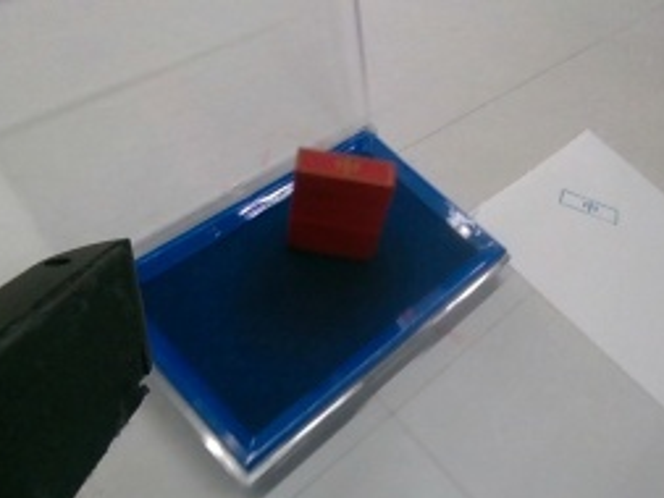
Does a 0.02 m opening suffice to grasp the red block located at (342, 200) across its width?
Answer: no
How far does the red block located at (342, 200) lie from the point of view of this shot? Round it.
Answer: 19 cm
